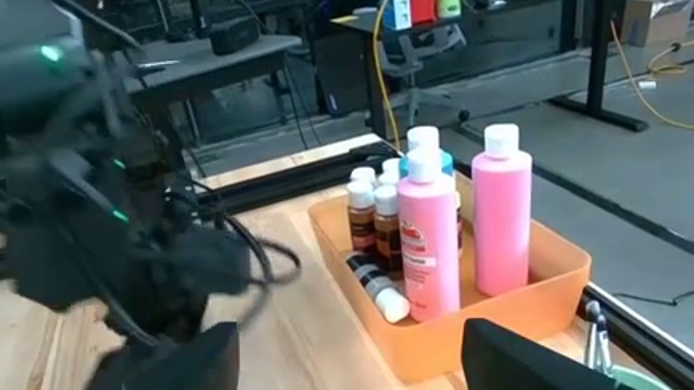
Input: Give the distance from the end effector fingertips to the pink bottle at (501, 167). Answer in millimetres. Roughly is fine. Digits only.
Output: 373
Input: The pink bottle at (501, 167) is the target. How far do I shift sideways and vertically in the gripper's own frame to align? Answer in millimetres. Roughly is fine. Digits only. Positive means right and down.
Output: 150, 34
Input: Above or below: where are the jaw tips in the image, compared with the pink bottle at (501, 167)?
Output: below
